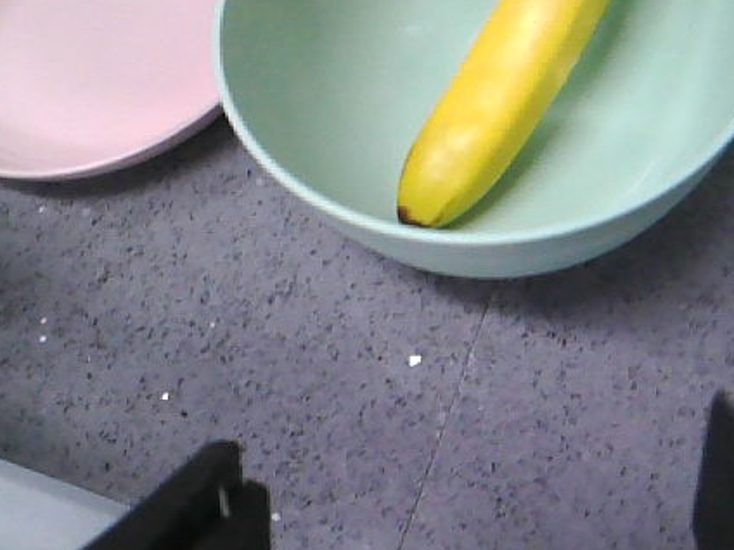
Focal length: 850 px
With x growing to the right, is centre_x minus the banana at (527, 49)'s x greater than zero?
no

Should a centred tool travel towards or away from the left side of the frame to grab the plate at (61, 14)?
towards

